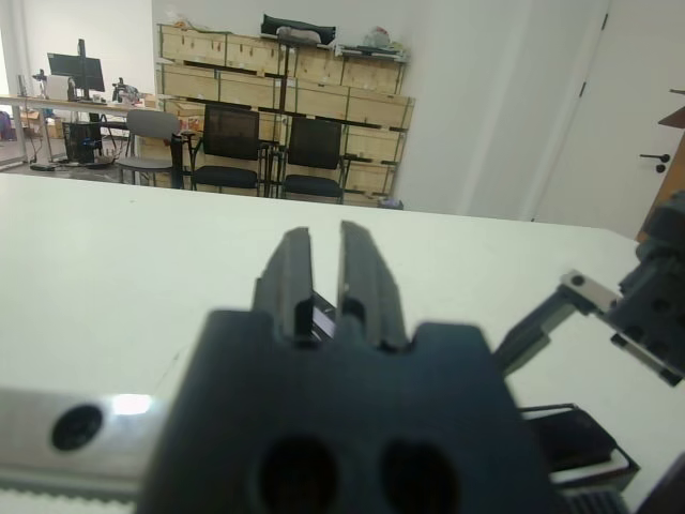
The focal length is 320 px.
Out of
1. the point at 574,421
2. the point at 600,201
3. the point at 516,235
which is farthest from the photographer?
the point at 600,201

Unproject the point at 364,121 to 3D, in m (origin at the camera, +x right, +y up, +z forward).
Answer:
(0.337, 1.134, 2.611)

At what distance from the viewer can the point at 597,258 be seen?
1.857 ft

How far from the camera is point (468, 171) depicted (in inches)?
109.48

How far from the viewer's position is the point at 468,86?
2517mm

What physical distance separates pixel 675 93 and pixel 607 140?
49.7cm

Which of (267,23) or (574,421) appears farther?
(267,23)

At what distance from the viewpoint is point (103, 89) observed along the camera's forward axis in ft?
10.073

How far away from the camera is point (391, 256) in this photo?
446mm

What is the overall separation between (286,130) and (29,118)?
3099 millimetres

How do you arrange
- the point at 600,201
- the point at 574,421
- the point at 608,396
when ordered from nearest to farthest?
the point at 574,421, the point at 608,396, the point at 600,201

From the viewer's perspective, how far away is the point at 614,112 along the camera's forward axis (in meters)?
2.134

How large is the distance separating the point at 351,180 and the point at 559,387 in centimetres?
262.5

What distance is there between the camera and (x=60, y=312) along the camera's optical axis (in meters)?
0.257

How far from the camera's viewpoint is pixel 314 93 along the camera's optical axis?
2528 millimetres

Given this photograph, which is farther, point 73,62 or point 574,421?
point 73,62

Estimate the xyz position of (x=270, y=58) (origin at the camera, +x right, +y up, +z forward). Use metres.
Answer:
(-0.421, 1.580, 2.487)

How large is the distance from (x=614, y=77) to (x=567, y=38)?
499 mm

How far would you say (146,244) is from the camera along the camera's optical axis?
38.4 cm

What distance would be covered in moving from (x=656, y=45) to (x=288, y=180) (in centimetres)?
248.7

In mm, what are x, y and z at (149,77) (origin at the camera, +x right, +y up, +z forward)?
(-1914, 1989, 3451)

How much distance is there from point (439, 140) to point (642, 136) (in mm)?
1298

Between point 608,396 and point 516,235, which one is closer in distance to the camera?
point 608,396
